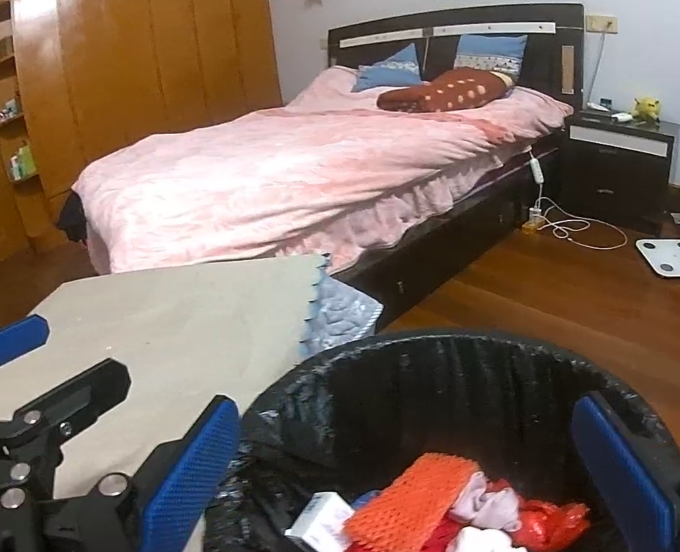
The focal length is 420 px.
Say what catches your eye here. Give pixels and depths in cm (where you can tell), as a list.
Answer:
- dark nightstand (620,163): 140.8 cm
- white scale (674,257): 122.8 cm
- pink bed (305,175): 102.0 cm
- pinkish scrap (489,501): 30.3 cm
- orange foam net (409,505)
- bin (547,358): 33.2 cm

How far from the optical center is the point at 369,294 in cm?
113.3

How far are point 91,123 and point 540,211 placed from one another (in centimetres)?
319.5

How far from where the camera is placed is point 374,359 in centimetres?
38.6

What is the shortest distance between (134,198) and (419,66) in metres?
2.006

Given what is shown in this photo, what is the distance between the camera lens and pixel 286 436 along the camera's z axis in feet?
1.042

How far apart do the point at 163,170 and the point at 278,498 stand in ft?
3.873

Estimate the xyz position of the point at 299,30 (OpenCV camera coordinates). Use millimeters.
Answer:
(-433, -2138, 3170)

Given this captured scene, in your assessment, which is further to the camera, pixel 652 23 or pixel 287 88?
pixel 287 88

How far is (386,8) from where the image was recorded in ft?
7.932

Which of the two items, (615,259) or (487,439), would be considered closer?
(487,439)

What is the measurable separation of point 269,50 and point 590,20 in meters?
2.928

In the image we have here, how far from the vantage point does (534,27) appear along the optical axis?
5.543ft

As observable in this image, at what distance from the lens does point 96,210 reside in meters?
1.030

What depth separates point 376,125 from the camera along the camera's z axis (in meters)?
1.443

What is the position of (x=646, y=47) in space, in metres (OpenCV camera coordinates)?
(1.399, -1.120, 1.338)

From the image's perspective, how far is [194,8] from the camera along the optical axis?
288.1 cm

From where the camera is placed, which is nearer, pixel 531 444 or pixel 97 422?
pixel 531 444
